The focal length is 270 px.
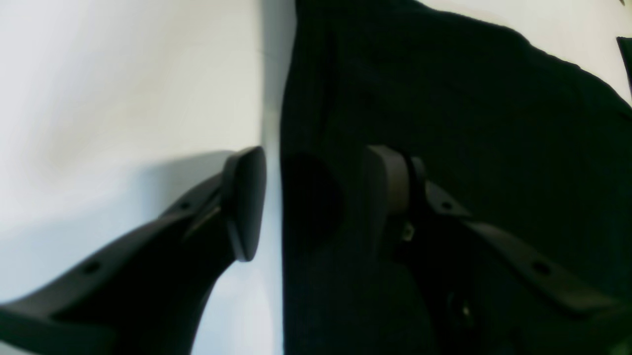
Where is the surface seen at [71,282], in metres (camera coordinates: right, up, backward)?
(-0.049, -0.020, -0.052)

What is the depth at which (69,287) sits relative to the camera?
0.051 meters

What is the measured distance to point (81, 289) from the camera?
0.165 feet

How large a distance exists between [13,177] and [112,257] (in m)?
0.081

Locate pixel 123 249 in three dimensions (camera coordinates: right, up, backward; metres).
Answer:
(-0.045, -0.016, -0.060)

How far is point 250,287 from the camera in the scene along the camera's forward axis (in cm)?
11.9

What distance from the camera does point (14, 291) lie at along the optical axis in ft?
0.304

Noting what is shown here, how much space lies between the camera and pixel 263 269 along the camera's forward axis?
123mm

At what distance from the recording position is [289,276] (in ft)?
0.411

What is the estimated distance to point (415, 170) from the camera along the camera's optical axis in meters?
0.087

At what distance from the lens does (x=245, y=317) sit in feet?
0.384

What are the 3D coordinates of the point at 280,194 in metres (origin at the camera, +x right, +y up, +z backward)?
(-0.018, -0.006, -0.120)

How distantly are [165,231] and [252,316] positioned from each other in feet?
0.229

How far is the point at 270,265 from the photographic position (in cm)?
12.4
